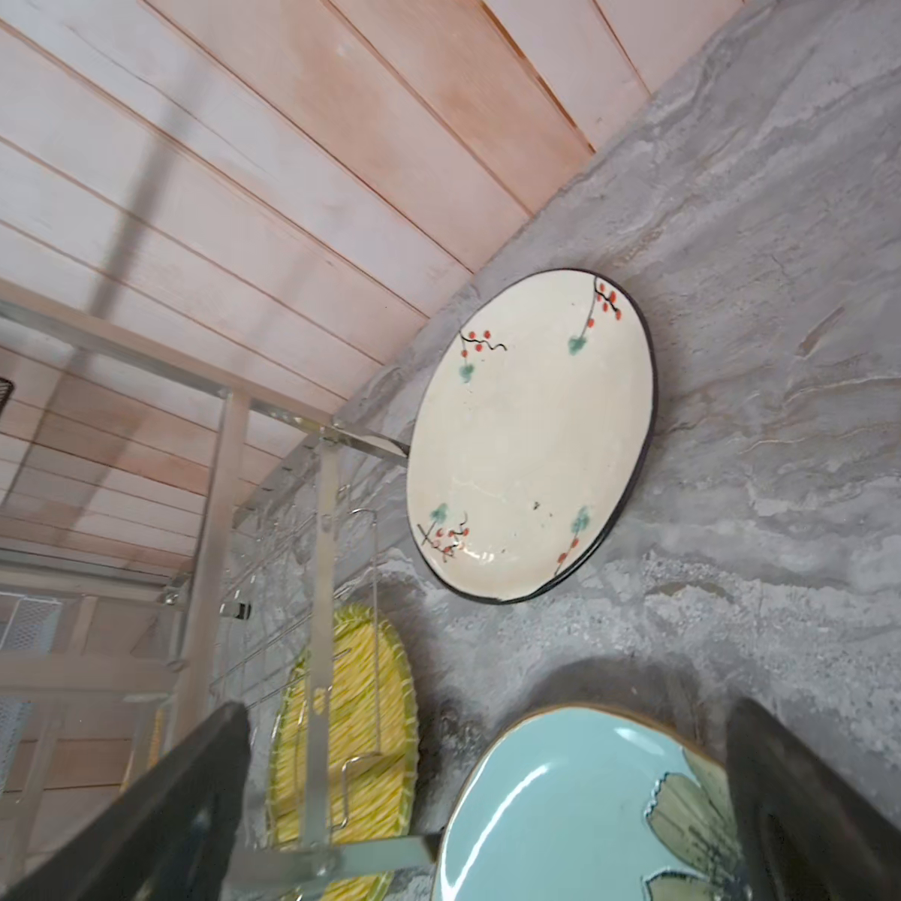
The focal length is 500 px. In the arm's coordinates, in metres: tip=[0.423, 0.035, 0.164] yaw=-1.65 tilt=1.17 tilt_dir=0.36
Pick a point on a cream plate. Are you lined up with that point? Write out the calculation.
Cream plate: pixel (537, 408)
Going straight down, the gripper lands at: (769, 735)
Gap right in the picture ≈ -0.088 m
Gap up in the picture ≈ 0.173 m
Picture right, in the arm's axes = (cos(yaw), sin(yaw)) = (cos(-1.65), sin(-1.65)) = (-0.079, -0.997)
Picture up, in the arm's axes = (-sin(yaw), cos(yaw)) = (0.997, -0.079)
Move = gap right × picture right + gap up × picture up = -0.088 × (-0.079, -0.997) + 0.173 × (0.997, -0.079) = (0.179, 0.074) m
Target = tip + move = (0.423, 0.035) + (0.179, 0.074) = (0.602, 0.109) m
Length of the move = √(0.179² + 0.074²) = 0.194 m
Lined up (within 0.02 m)? 0.194 ≥ 0.02, so no
